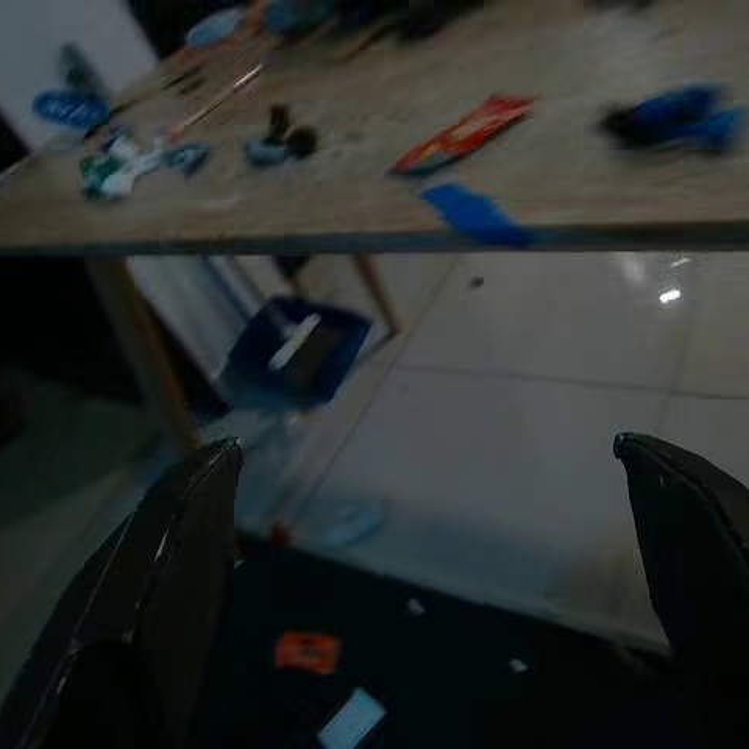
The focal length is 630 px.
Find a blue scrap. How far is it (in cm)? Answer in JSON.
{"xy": [475, 216], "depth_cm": 28.2}
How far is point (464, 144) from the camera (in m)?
0.336
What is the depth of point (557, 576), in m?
0.869
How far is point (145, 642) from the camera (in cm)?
6.7
